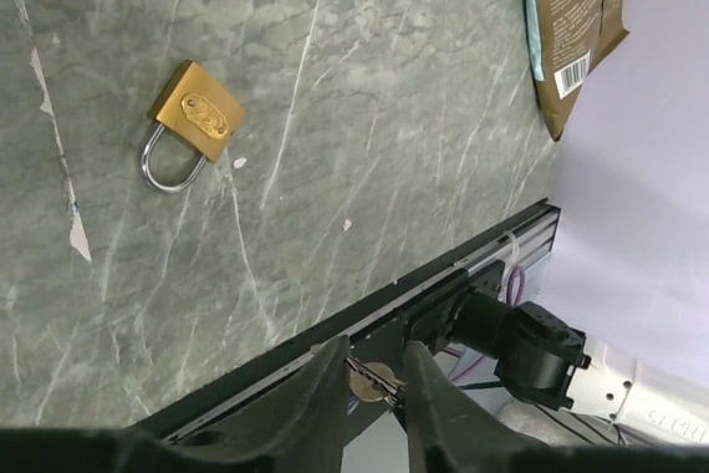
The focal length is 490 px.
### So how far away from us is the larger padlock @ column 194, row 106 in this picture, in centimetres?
21.9 centimetres

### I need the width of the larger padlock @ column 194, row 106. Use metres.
0.036 metres

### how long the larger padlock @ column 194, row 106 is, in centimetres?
5.6 centimetres

